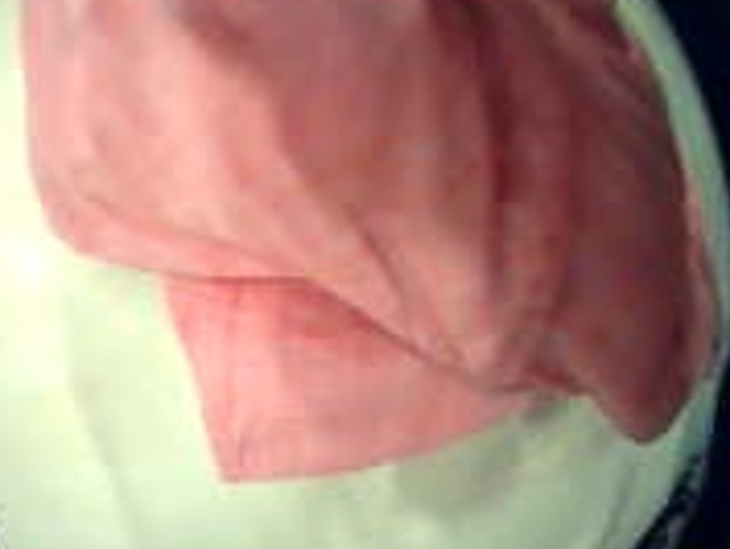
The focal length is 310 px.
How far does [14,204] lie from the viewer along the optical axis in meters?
0.091

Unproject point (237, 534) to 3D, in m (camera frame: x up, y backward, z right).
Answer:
(-0.127, -0.114, -0.044)

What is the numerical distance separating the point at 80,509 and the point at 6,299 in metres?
0.144

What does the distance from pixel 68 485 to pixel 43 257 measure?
143 mm

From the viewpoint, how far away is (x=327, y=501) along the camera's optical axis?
120 millimetres

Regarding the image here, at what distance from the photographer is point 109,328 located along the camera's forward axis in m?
0.103

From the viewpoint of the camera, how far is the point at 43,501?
92mm

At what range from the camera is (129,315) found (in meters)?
0.105

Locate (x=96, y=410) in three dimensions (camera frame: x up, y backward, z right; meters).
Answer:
(-0.070, -0.101, -0.120)

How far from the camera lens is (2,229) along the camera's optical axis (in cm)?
8.8

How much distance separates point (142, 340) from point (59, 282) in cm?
5.8

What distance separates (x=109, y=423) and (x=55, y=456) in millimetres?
58

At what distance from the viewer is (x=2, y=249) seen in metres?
0.089

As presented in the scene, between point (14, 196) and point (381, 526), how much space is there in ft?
0.857

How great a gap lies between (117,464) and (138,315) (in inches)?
3.33

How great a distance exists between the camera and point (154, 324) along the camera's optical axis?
106mm

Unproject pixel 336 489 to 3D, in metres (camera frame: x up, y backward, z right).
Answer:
(-0.090, -0.121, -0.003)

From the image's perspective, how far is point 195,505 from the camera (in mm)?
110
